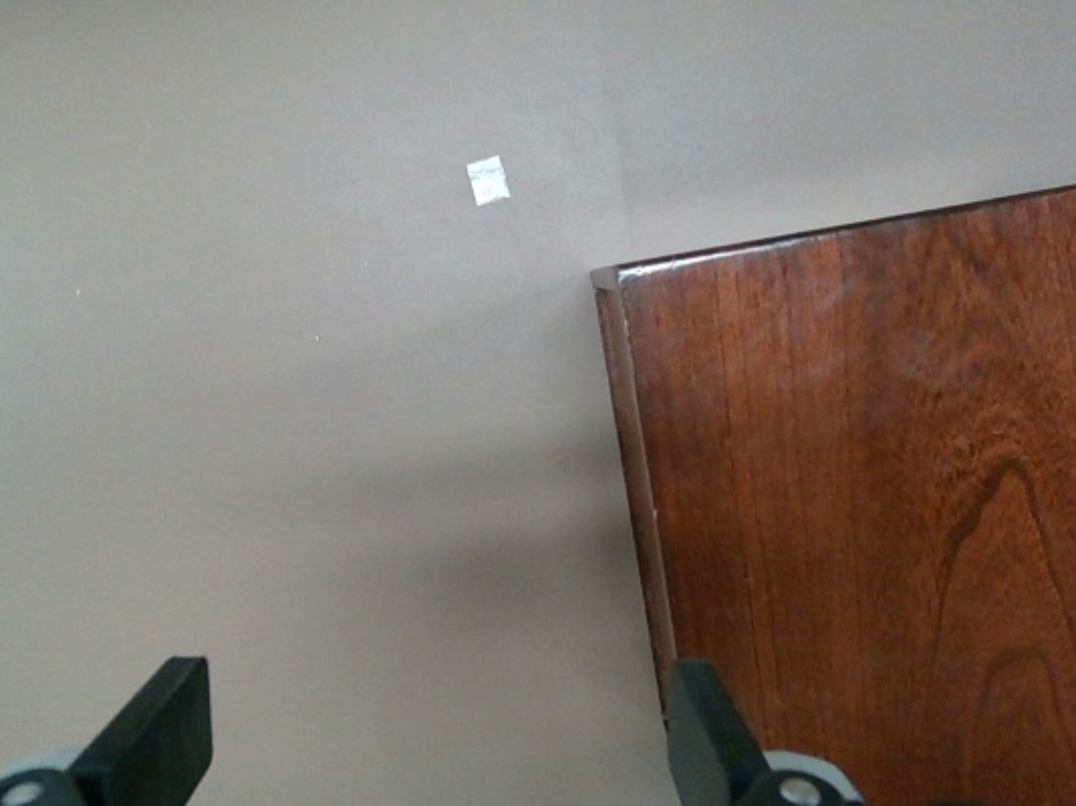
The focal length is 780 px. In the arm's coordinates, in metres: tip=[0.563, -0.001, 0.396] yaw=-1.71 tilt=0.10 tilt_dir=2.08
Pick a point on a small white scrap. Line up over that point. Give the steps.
Small white scrap: at (490, 184)
Going straight down, the gripper lands at: (519, 387)
Error right in the image ≈ -0.018 m
Error up in the image ≈ 0.143 m
Image right, in the arm's axes = (cos(yaw), sin(yaw)) = (cos(-1.71), sin(-1.71)) = (-0.139, -0.990)
Image up, in the arm's axes = (-sin(yaw), cos(yaw)) = (0.990, -0.139)
Move = error right · image right + error up · image up = -0.018 · (-0.139, -0.990) + 0.143 · (0.990, -0.139) = (0.144, -0.002) m
New position = tip + move = (0.563, -0.001) + (0.144, -0.002) = (0.707, -0.003) m
Distance to move = √(0.144² + (-0.002)²) = 0.144 m
Lined up to begin with (within 0.02 m)? 0.144 ≥ 0.02, so no
